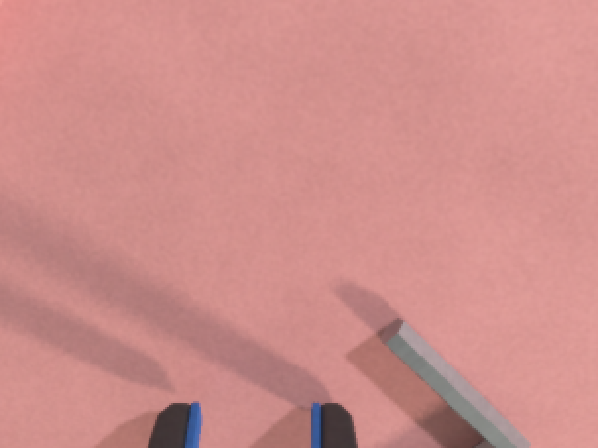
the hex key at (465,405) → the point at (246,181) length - 42 mm
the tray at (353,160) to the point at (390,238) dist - 12 mm
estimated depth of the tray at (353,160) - 105 mm
